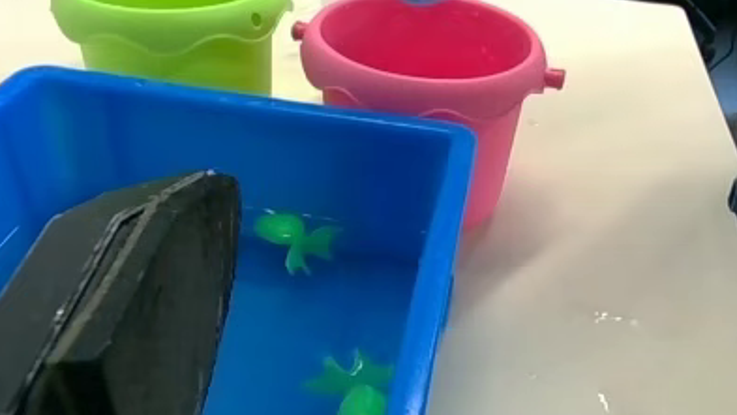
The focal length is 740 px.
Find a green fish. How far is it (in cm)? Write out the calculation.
Position in the image: (280, 228)
Endpoints: (255, 233), (331, 255)
Size in the image = √((331 − 255)² + (255 − 233)²) = 79 px
True size ≈ 3.4 cm
Distance = focal length × true size ÷ size in the image = 740 × 3.4 ÷ 79 = 31.8 cm
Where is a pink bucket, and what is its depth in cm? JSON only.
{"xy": [454, 59], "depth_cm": 37.9}
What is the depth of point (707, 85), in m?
0.537
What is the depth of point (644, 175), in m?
0.422
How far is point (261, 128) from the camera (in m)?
0.296
